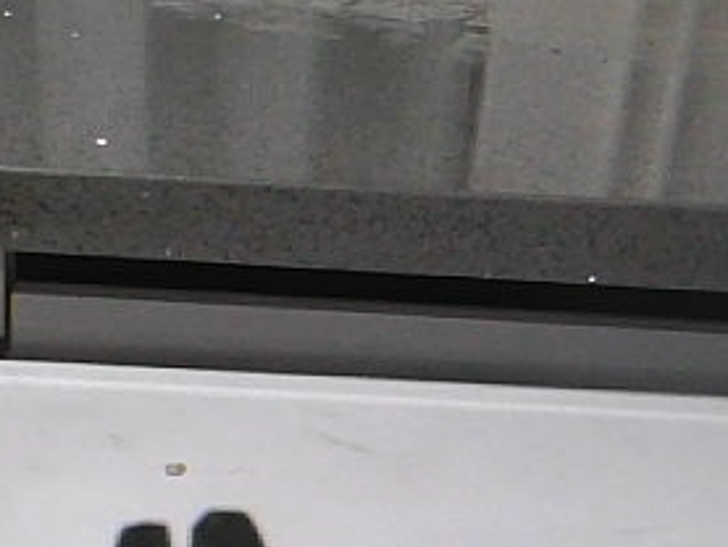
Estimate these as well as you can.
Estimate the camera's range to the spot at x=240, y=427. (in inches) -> 21.7 in
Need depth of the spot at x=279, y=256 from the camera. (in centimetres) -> 57.3 cm
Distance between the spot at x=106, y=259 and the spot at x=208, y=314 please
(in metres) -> 0.058 m
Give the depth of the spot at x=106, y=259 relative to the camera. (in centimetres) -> 60.8 cm
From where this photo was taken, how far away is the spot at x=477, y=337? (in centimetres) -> 61.6 cm
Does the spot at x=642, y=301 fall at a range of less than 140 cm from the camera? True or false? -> true
